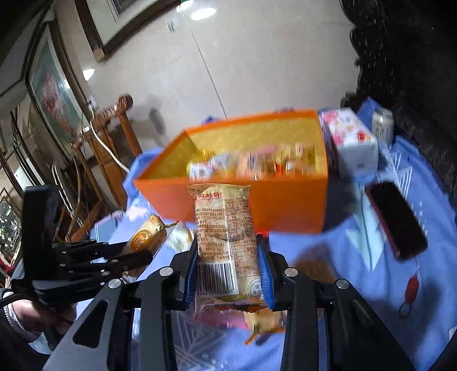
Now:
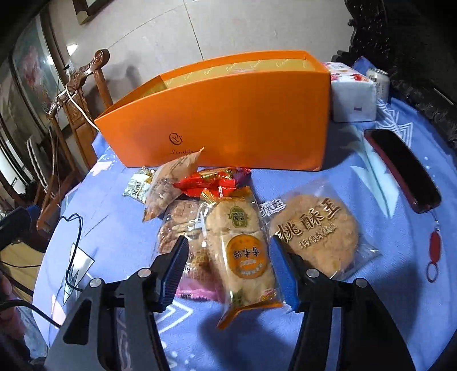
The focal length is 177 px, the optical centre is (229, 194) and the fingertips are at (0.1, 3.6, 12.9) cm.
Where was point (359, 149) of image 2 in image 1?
[356, 211]
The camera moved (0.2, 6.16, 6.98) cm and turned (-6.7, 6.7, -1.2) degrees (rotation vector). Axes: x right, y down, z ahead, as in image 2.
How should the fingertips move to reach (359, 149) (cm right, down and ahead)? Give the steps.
Match in image 1: (356, 211)
Lens distortion: too large to triangulate
Depth ≈ 17.7 cm
Right of the camera ≈ 16.8 cm
Down from the camera ≈ -5.7 cm
From the fingertips = (right, down, depth) - fingertips = (16.8, -5.7, 17.7) - (0.1, 3.6, 12.9) = (16.7, -9.3, 4.8) cm
Between the fingers? no
